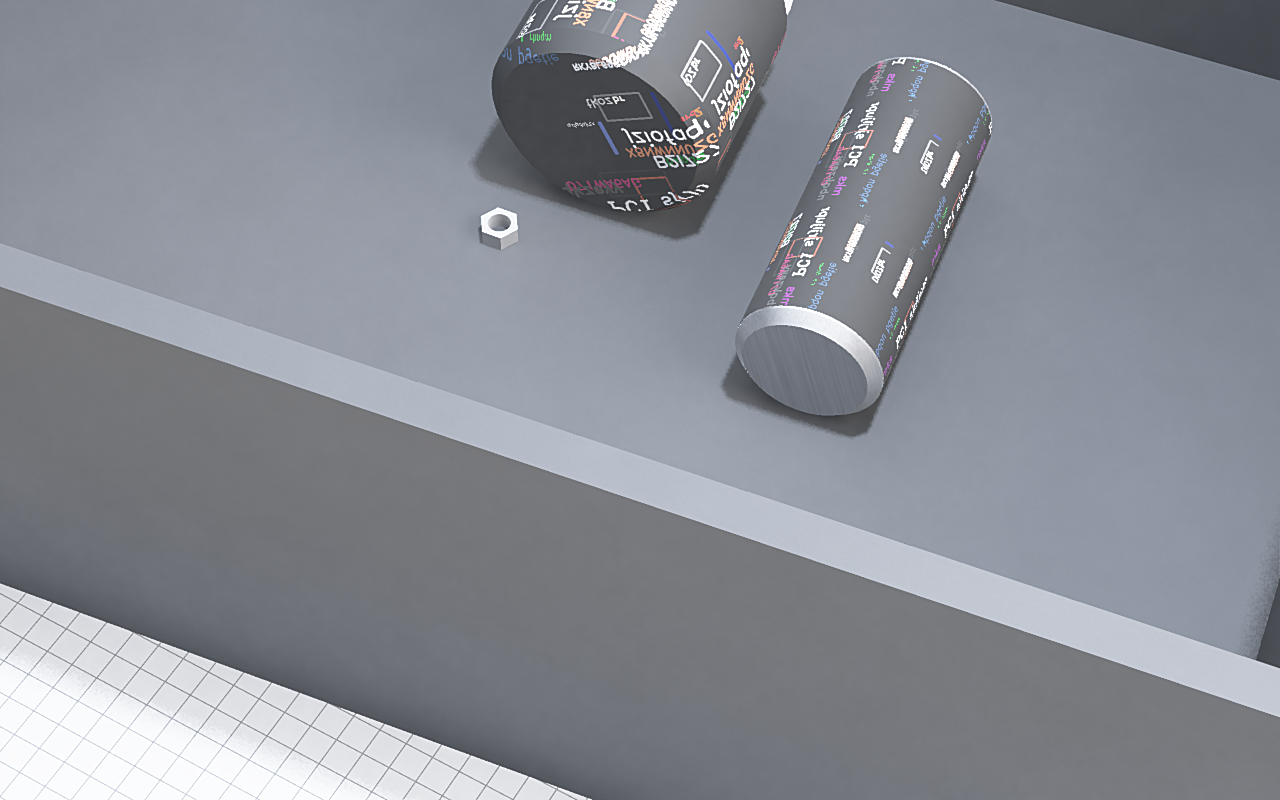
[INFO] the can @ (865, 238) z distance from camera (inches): 33.6
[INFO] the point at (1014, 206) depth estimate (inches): 36.8
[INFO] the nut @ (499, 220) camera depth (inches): 36.3
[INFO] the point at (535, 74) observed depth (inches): 34.7
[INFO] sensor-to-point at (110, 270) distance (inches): 35.8
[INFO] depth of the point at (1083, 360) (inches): 35.0
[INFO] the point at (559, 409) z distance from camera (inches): 34.4
